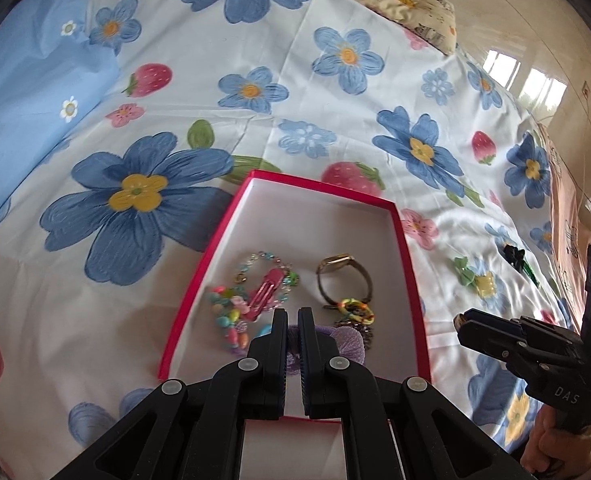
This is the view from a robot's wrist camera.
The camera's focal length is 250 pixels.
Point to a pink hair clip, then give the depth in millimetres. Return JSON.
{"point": [266, 292], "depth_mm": 225}
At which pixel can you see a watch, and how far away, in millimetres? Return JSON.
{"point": [342, 276], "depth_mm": 265}
